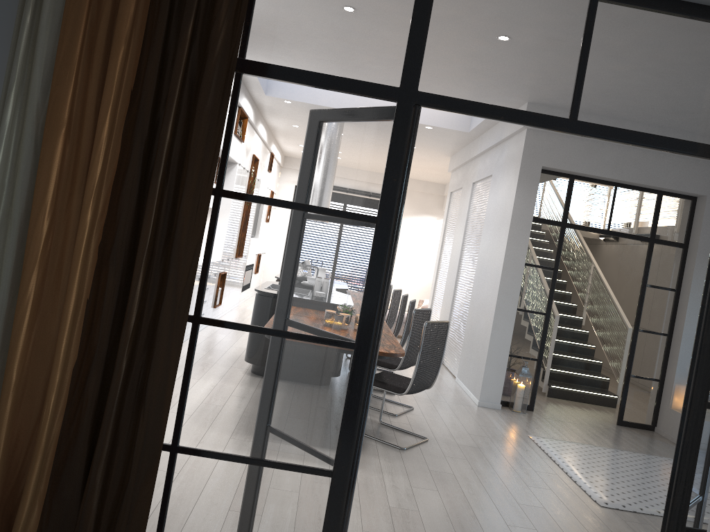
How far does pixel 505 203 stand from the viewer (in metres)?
7.02

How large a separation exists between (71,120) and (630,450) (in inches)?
228

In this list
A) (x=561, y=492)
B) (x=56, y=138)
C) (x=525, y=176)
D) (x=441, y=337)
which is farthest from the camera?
(x=525, y=176)

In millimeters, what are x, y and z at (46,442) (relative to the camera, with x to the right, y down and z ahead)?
(-1036, 648, 2061)

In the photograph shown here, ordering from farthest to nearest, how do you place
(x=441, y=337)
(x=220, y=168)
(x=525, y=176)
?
1. (x=525, y=176)
2. (x=441, y=337)
3. (x=220, y=168)

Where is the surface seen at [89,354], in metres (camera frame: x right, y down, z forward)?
(-0.91, 0.36, 2.11)

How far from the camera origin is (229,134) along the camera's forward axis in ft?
7.99

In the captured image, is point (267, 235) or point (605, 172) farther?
point (605, 172)

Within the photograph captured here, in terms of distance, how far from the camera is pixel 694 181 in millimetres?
6763

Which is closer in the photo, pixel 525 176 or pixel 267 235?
pixel 267 235

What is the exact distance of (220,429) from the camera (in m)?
2.46

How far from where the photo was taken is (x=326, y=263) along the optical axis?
246 cm

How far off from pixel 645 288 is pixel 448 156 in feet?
15.8

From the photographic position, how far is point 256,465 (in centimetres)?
246

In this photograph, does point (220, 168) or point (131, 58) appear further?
point (220, 168)

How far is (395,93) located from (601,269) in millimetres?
11005

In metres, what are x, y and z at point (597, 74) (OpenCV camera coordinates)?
(0.98, -0.71, 2.49)

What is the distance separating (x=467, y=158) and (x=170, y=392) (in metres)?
7.97

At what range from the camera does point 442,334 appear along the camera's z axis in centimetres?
504

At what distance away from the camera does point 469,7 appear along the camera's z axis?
2467 mm

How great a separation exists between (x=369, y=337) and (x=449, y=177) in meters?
11.6

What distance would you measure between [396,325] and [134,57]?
216 inches

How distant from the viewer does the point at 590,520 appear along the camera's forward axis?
3987 mm
